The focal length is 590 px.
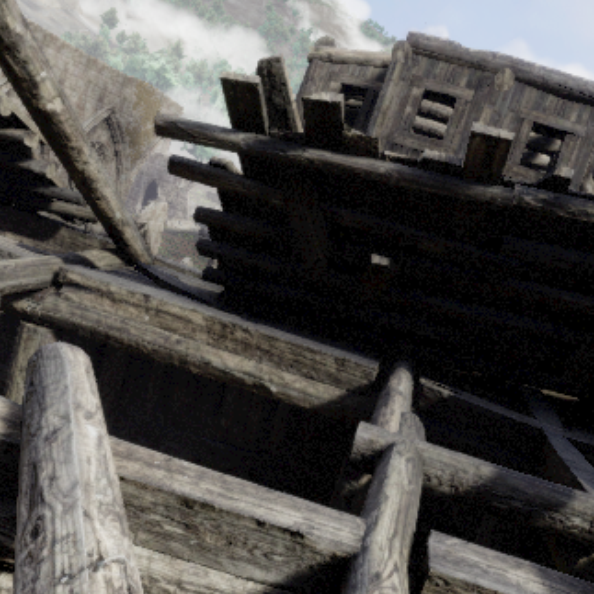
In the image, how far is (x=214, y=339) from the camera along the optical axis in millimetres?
7730

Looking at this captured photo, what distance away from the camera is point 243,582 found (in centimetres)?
358

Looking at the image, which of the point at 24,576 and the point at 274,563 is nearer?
the point at 24,576

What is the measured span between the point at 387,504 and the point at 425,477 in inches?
47.1

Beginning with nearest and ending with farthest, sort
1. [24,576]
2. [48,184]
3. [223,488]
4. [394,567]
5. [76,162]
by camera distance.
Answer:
[24,576]
[394,567]
[223,488]
[76,162]
[48,184]

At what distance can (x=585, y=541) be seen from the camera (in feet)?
15.6

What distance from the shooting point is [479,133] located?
16.6 ft

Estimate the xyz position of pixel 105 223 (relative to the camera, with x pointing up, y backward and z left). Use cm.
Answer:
(106, -896, 272)

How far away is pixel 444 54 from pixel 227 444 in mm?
8835

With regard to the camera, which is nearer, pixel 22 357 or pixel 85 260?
pixel 22 357

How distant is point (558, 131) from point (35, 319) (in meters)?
10.2

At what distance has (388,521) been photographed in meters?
3.76

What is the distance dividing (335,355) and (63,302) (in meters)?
3.65

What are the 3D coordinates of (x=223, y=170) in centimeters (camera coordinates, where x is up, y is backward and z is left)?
(143, -682, 79)

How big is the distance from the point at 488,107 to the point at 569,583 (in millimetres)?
10322

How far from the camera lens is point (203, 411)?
35.6ft

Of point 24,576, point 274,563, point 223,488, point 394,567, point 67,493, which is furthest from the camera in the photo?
point 223,488

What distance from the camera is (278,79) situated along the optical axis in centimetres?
579

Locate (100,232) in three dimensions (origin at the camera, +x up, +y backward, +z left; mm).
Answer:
(2544, -24637, 7708)

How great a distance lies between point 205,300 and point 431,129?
12.7 m

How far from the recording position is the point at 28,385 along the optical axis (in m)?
4.08

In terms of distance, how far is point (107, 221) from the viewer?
350 inches

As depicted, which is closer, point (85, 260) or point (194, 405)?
point (85, 260)
